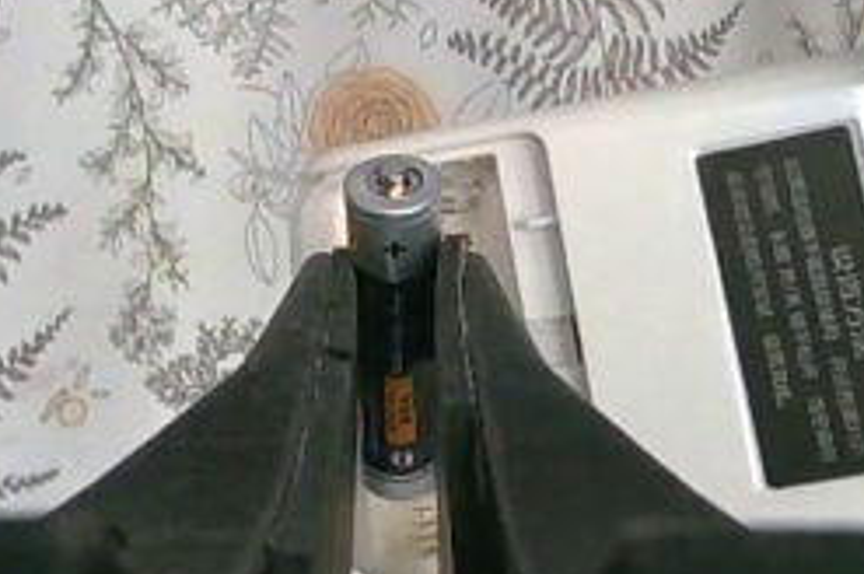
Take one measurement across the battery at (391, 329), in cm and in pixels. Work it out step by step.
Actual size ≈ 3.4 cm
Endpoints: (391, 159), (391, 498)
Size in pixels = 498 - 159 = 339 px
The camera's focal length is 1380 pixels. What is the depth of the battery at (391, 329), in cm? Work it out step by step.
Distance from the camera = focal length * actual size / size in pixels = 1380 * 3.4 / 339 = 13.8 cm
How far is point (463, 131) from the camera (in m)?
0.162
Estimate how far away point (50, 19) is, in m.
0.403
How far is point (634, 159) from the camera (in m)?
0.153
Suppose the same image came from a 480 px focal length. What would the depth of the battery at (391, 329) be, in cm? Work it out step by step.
Distance from the camera = focal length * actual size / size in pixels = 480 * 3.4 / 339 = 4.8 cm
